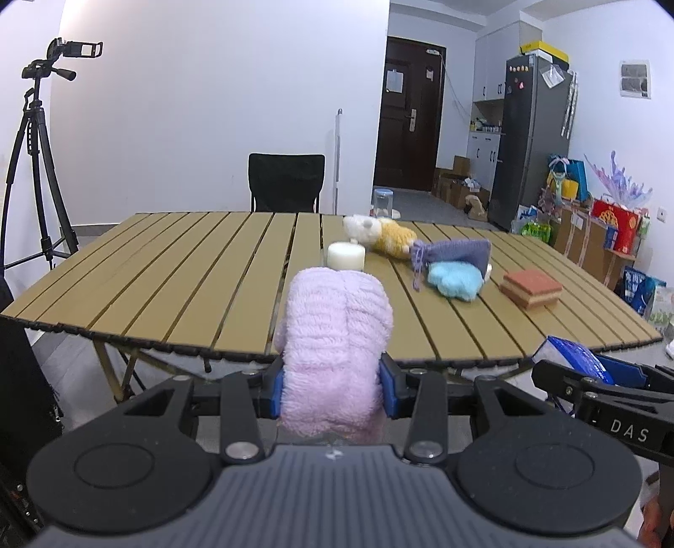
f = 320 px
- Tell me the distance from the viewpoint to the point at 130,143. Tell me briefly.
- About 65.9 inches.
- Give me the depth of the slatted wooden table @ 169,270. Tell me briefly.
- Close to 18.1 inches.
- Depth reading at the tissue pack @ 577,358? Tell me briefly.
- Roughly 5.8 inches.
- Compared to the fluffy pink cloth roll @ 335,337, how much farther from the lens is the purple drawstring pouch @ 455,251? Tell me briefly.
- The purple drawstring pouch @ 455,251 is 13.2 inches farther back.
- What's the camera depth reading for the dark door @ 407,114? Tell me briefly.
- Roughly 147.8 inches from the viewpoint.
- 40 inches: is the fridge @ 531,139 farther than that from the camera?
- yes
